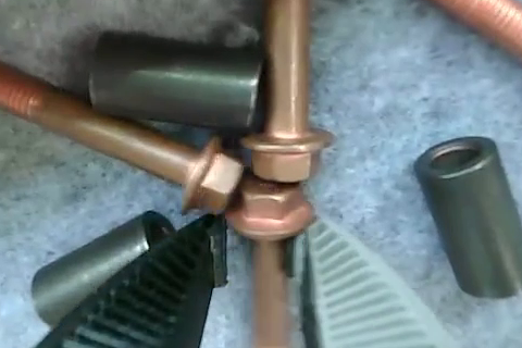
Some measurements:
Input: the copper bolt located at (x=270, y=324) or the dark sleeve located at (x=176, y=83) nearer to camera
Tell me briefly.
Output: The dark sleeve, by the look of it.
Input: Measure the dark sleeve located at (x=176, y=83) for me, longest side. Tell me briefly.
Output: Roughly 3 cm at its longest.
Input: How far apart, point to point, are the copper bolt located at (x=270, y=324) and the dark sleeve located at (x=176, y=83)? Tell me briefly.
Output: 6 cm or so.
